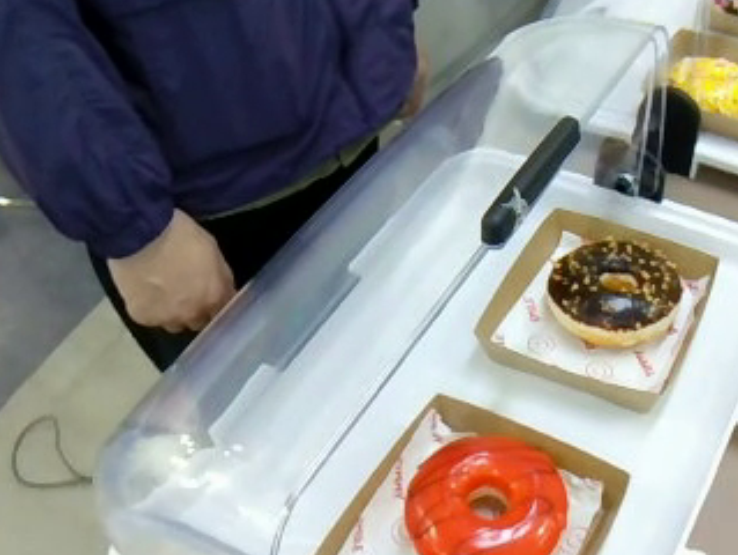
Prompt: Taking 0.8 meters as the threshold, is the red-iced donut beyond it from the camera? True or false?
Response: false

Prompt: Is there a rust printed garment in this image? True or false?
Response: false

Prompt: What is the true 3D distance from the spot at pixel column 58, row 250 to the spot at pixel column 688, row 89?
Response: roughly 1.867 meters

